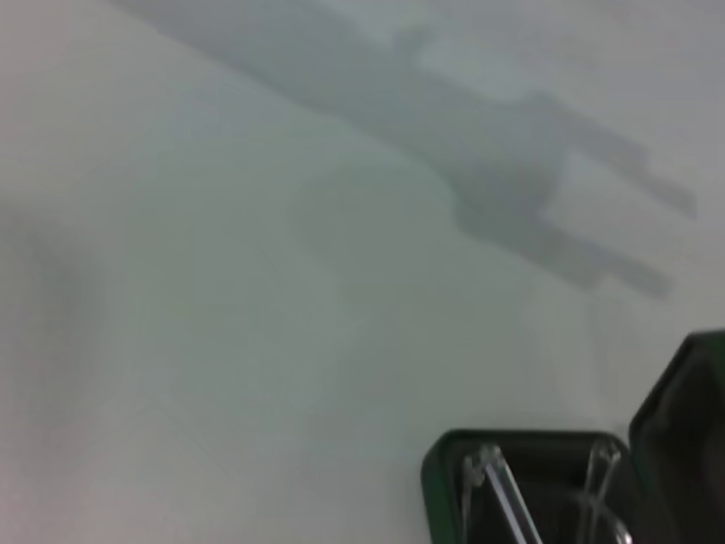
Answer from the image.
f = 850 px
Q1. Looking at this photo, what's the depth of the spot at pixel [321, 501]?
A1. Approx. 25 centimetres.

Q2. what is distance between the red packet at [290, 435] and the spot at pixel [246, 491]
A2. I can't find the red packet in this picture.

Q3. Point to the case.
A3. [437, 509]

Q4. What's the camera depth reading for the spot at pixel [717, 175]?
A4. Approx. 40 centimetres.

